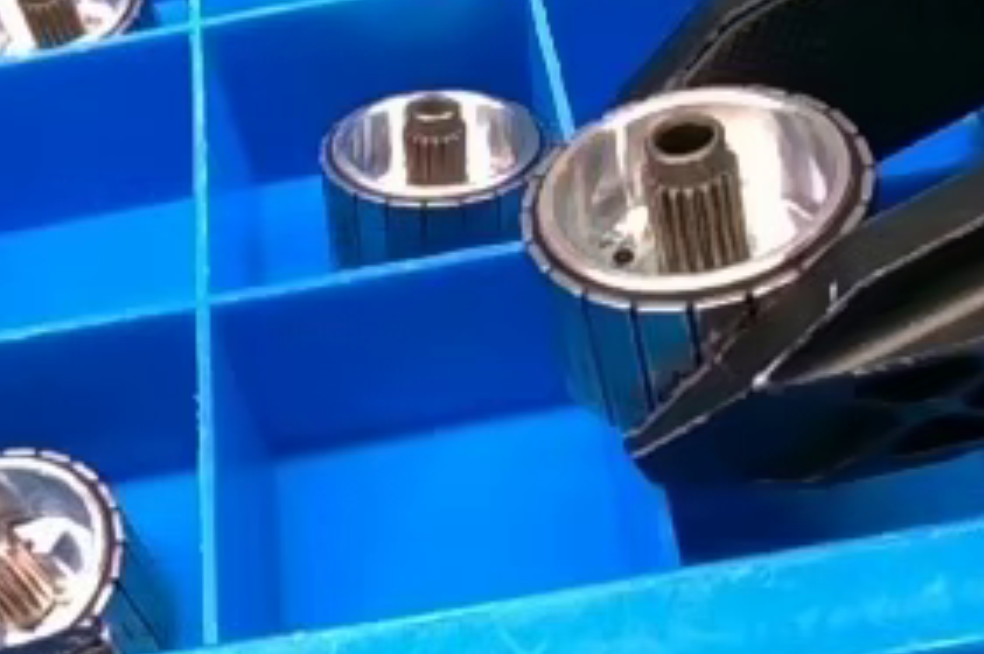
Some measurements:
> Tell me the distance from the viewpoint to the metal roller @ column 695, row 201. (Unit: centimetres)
13.4cm
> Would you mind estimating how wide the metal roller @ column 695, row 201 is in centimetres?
3.3cm
